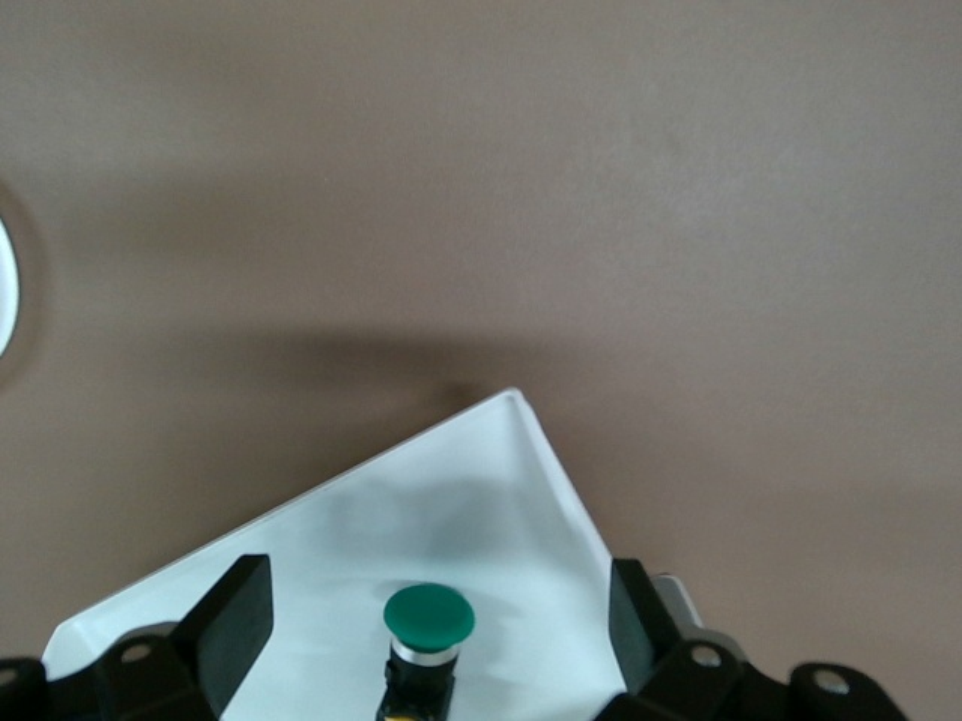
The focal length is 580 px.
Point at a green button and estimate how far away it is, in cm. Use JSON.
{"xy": [429, 616], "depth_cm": 24.3}
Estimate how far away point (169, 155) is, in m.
0.324
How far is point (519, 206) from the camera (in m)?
0.311
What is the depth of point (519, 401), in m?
0.240
